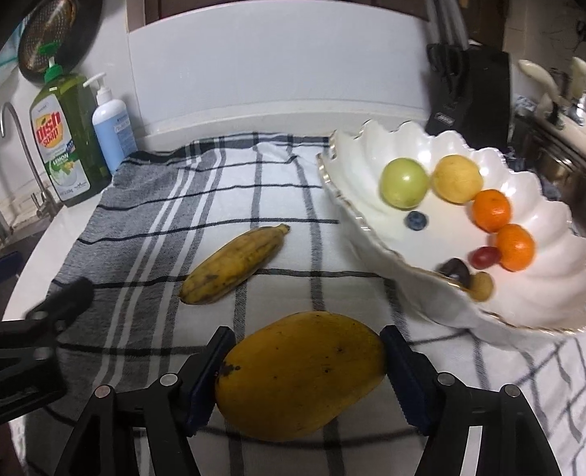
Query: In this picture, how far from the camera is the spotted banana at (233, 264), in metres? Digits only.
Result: 0.166
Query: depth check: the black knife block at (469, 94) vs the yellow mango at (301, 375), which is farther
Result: black knife block
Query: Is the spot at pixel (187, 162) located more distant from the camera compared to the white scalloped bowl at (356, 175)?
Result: Yes.
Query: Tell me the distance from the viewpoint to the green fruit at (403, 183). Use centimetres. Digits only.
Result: 20.8
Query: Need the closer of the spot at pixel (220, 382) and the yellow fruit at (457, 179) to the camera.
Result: spot at pixel (220, 382)
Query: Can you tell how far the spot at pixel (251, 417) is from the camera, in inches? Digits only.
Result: 2.7
